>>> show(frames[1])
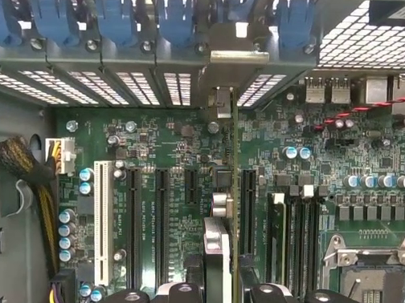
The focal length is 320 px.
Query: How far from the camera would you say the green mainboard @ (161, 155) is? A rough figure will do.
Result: Roughly 23 centimeters.
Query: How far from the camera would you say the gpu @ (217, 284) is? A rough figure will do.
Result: Roughly 13 centimeters.
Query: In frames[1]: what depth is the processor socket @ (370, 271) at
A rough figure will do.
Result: Roughly 23 centimeters.
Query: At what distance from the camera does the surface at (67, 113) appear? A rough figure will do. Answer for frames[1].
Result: Roughly 22 centimeters.
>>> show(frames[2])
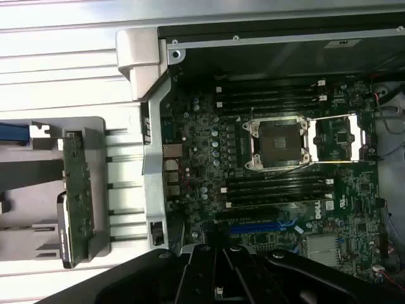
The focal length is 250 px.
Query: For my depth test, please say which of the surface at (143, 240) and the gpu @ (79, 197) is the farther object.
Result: The surface at (143, 240).
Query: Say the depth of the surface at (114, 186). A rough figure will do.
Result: Roughly 37 centimeters.
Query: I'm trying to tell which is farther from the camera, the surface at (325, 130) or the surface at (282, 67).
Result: The surface at (325, 130).
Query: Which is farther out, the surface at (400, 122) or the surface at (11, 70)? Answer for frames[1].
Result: The surface at (400, 122).
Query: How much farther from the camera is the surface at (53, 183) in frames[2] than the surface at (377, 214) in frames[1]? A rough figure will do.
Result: 13 centimeters.
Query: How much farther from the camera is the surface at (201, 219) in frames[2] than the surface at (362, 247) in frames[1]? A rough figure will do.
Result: 12 centimeters.
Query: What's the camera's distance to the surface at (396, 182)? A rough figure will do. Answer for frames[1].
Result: Roughly 23 centimeters.
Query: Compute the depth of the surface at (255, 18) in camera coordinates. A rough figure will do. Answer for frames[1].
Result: Roughly 12 centimeters.
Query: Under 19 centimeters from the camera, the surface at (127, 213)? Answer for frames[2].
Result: No.
